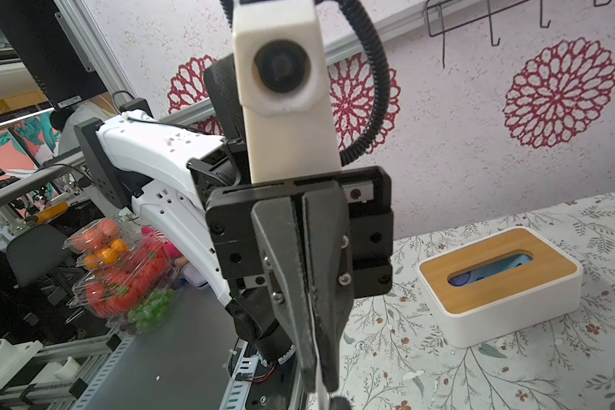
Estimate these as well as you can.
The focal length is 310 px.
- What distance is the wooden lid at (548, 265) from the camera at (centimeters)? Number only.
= 40.7
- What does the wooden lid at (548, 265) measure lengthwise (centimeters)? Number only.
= 17.1
